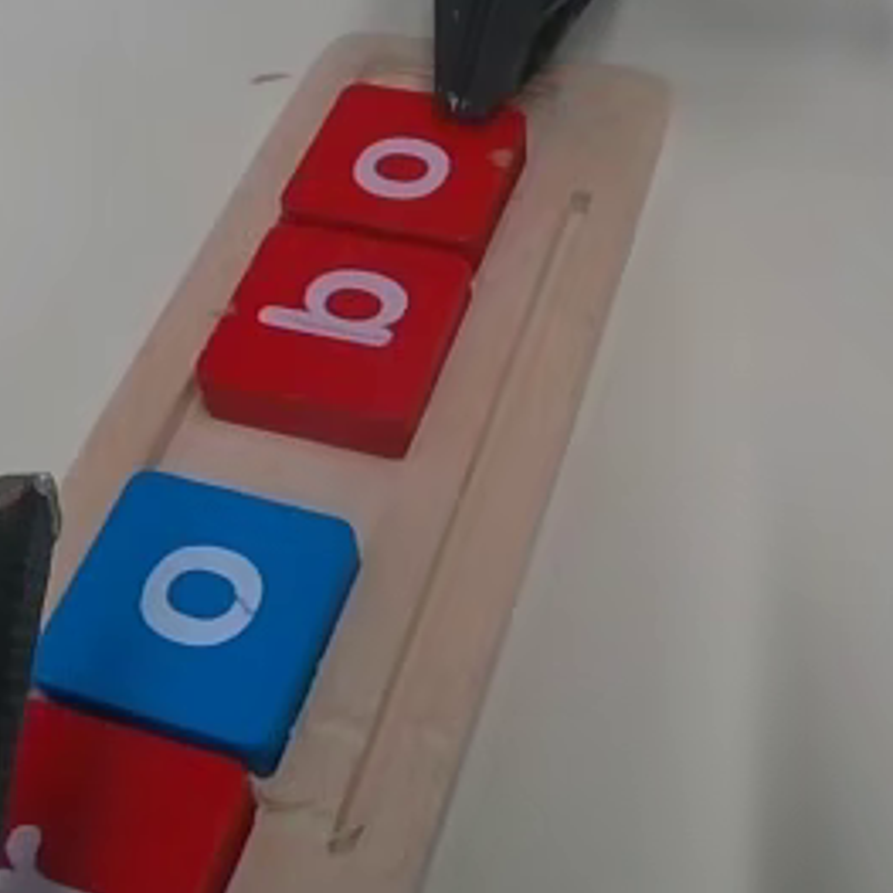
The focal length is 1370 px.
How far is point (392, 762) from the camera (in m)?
0.15
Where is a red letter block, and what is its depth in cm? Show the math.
Position in the image: (331, 337)
Edges: (228, 311), (443, 360)
Size in the image = √((443 - 228)² + (360 - 311)²) = 221 px
Physical size ≈ 3.0 cm
Distance from the camera = focal length · physical size / size in the image = 1370 · 3.0 / 221 = 18.6 cm
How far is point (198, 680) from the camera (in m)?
0.14
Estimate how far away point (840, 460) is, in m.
0.17
